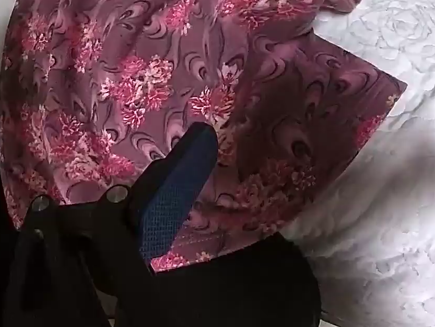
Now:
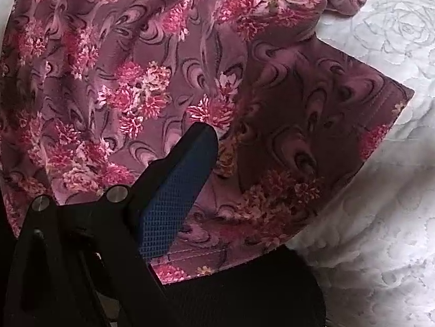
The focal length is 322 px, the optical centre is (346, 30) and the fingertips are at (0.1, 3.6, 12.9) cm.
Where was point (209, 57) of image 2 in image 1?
[212, 48]
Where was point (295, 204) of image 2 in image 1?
[292, 191]
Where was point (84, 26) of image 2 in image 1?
[88, 22]
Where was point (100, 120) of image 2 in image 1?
[103, 111]
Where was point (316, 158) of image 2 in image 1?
[313, 147]
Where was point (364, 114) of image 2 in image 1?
[359, 105]
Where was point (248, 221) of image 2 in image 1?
[246, 209]
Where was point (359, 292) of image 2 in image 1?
[354, 282]
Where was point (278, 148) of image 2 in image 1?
[277, 137]
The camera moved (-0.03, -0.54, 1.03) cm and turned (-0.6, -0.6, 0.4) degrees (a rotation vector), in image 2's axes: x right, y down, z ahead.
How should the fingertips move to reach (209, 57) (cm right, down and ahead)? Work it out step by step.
Match in image 1: (212, 48)
Lens distortion: noticeable, but triangulation still works here
Corrected for the turn = (212, 48) rotated by (0.6, 0.6, -0.4) degrees = (216, 45)
Disparity in y = 45 - 57 = -12 px
Pixels from centre = 45 - 30 = 15 px
Depth = (focal length * move down - pixels from centre * move ahead) / disparity = (322 * (-0.54) - 15 * 1.03) / (-12) = (-173.88 - 15.45) / (-12) = -189.33 / (-12) = 15.8 cm
Right of the camera: about -7.2 cm
Down from the camera: about 1.4 cm
From the fingertips = (right, down, depth) - fingertips = (-7.2, 1.4, 15.8) - (0.1, 3.6, 12.9) = (-7.3, -2.2, 2.9) cm
If I closed now, would that point be between the fingertips? no
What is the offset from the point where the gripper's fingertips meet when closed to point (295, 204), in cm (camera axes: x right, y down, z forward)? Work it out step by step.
Match in image 1: (292, 191)
Lens distortion: too large to triangulate
Depth by eye: about 17.0 cm
Right of the camera: about -3.0 cm
Down from the camera: about 10.3 cm
From the fingertips = (right, down, depth) - fingertips = (-3.0, 10.3, 17.0) - (0.1, 3.6, 12.9) = (-3.1, 6.7, 4.1) cm
If I closed now, would that point be between the fingertips? no
